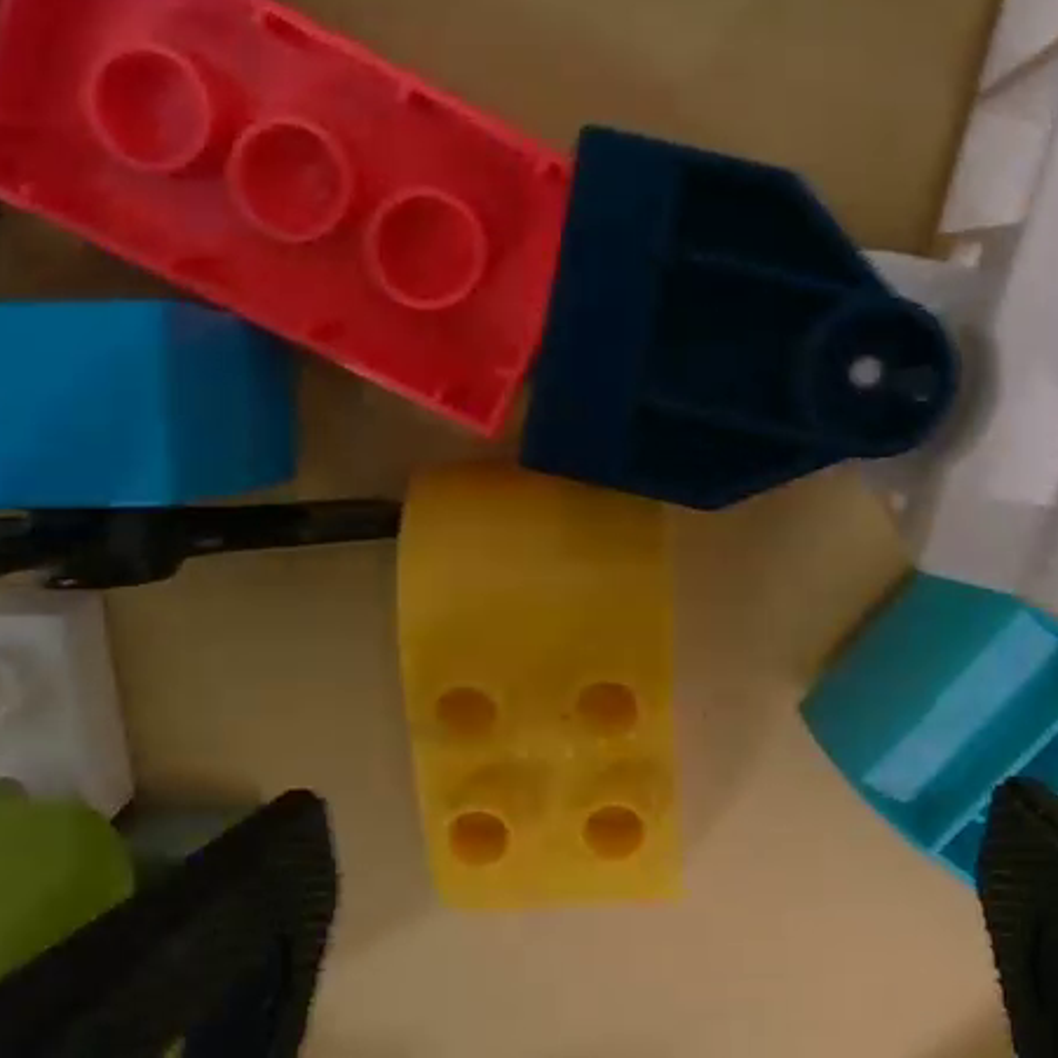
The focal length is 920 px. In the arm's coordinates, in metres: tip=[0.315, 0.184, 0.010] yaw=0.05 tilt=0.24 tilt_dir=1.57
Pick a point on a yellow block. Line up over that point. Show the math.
Yellow block: pixel (545, 704)
Going straight down, the gripper lands at: (658, 762)
Offset right in the picture ≈ -0.013 m
Offset up in the picture ≈ 0.009 m
Picture right, in the arm's axes = (cos(yaw), sin(yaw)) = (cos(0.05), sin(0.05)) = (0.999, 0.050)
Picture up, in the arm's axes = (-sin(yaw), cos(yaw)) = (-0.050, 0.999)
Move = offset right * picture right + offset up * picture up = -0.013 * (0.999, 0.050) + 0.009 * (-0.050, 0.999) = (-0.013, 0.008) m
Goal = tip + move = (0.315, 0.184) + (-0.013, 0.008) = (0.302, 0.192) m
Length of the move = sqrt((-0.013)^2 + 0.008^2) = 0.015 m
Lined up already (within 0.02 m)? 0.015 < 0.02, so yes
